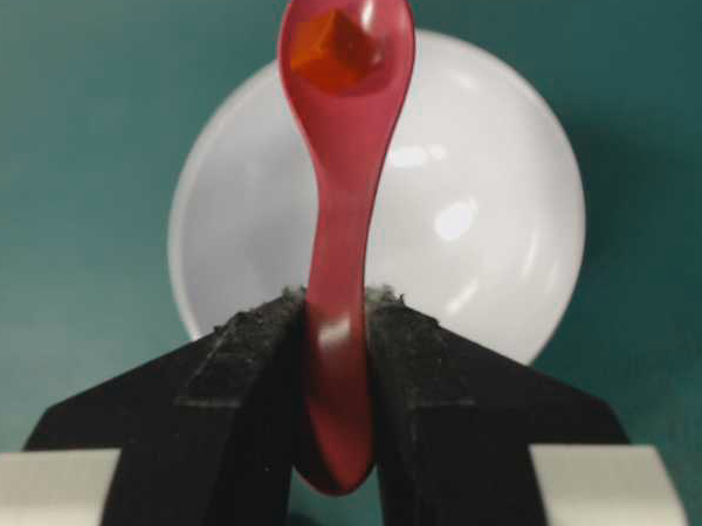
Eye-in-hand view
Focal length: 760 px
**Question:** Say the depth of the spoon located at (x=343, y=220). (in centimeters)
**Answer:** 16.0 cm.

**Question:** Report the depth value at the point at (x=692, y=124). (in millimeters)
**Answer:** 326 mm.

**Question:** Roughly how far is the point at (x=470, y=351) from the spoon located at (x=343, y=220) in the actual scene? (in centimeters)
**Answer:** 6.0 cm.

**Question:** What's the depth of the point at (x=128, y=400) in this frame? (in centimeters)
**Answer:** 9.1 cm.

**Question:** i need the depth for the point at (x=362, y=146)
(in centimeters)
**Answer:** 16.5 cm.

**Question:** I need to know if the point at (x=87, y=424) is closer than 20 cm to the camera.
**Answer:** Yes.

